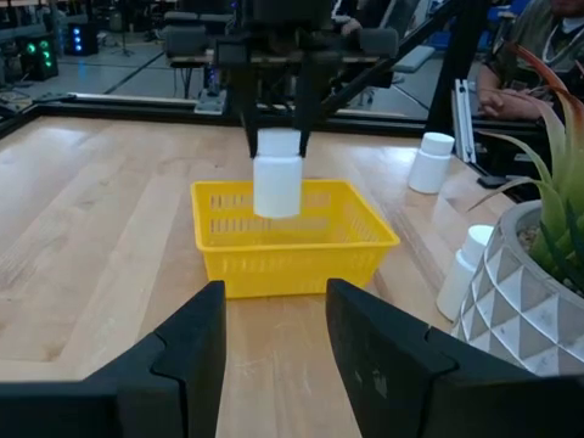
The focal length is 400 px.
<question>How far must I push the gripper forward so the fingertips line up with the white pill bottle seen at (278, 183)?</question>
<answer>0.22 meters</answer>
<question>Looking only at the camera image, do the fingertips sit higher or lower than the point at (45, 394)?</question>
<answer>higher</answer>
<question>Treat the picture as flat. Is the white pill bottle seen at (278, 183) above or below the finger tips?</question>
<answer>above</answer>
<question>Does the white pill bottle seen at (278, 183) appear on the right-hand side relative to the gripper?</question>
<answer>yes</answer>
